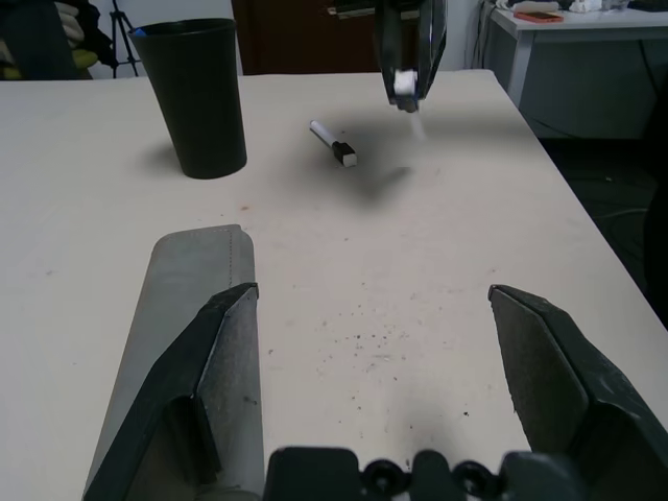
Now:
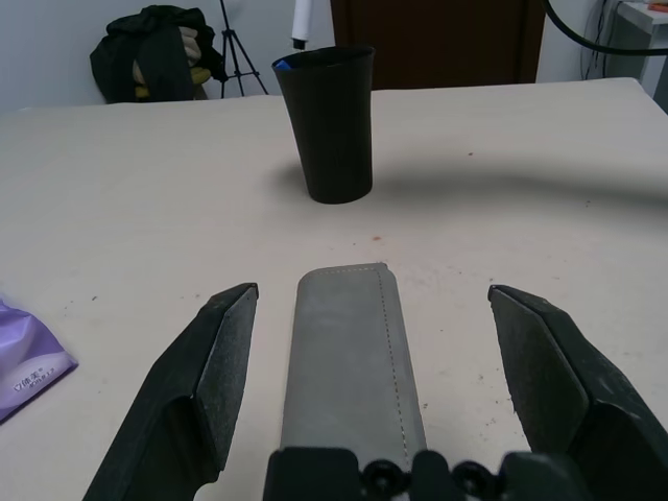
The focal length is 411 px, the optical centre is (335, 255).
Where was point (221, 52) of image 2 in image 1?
[110, 35]
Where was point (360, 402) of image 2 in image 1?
hidden
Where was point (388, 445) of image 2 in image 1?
hidden
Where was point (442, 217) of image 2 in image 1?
[309, 187]
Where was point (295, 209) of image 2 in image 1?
[166, 185]
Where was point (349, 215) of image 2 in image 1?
[220, 189]
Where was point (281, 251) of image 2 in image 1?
[146, 224]
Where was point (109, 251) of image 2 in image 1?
out of view
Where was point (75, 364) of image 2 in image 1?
out of view
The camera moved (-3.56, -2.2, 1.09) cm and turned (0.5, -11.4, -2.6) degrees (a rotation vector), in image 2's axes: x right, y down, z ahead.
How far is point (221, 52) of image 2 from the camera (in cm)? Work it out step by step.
In image 1: (110, 35)
Lens distortion: small
Without the rotation = (110, 35) rotated by (-0.5, 11.4, 2.6) degrees = (217, 49)
Parallax in x = 217 - 221 = -4 px, too small to triangulate
Estimated depth ≈ 210.0 cm
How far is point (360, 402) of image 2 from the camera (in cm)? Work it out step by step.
In image 1: hidden, so can't triangulate
Estimated depth ≈ 16.7 cm
